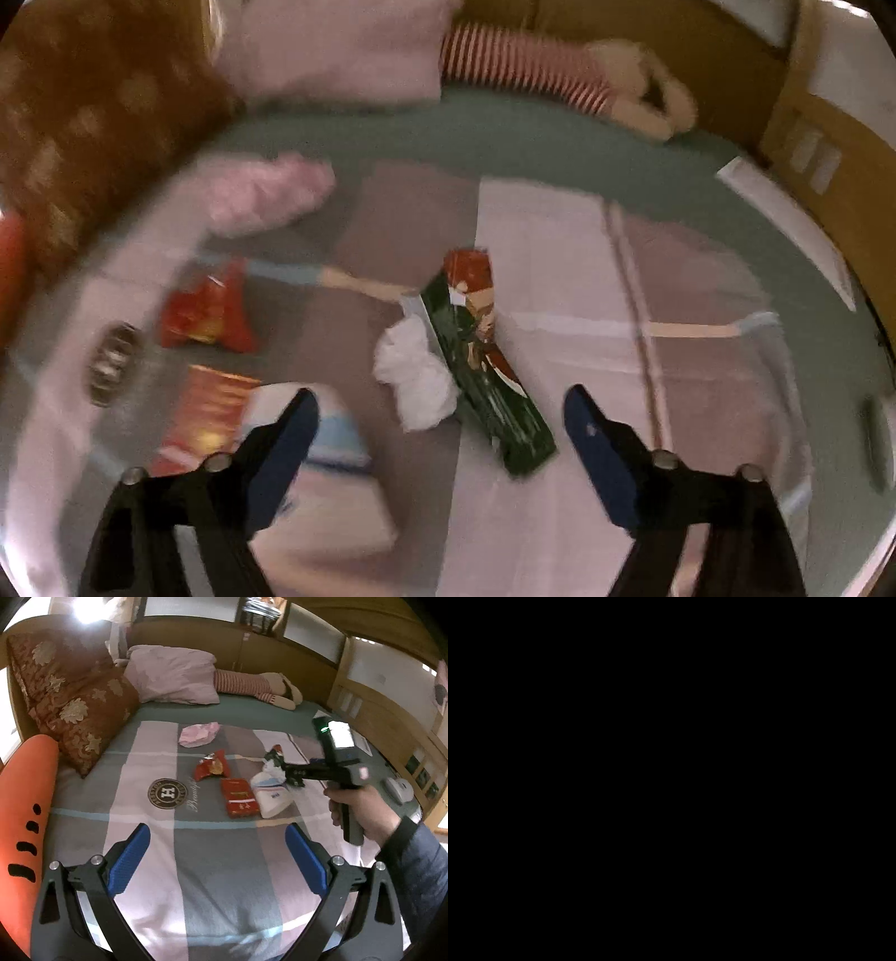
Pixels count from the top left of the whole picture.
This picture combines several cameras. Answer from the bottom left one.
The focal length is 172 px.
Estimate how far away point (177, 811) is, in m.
0.315
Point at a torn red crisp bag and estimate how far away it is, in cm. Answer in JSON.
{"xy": [213, 767], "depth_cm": 39.2}
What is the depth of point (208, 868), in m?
0.244
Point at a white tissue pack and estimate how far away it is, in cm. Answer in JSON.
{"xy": [270, 797], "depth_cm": 32.9}
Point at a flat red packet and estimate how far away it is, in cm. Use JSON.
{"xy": [239, 797], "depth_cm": 34.0}
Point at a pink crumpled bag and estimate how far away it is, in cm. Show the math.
Location: (199, 734)
Edges: (178, 738), (217, 732)
Apparent size = sqrt((217 - 178)^2 + (738 - 732)^2) = 39 px
Real size: about 10.9 cm
Depth = focal length * real size / apparent size = 172 * 10.9 / 39 = 48.1 cm
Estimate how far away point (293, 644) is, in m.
1.046
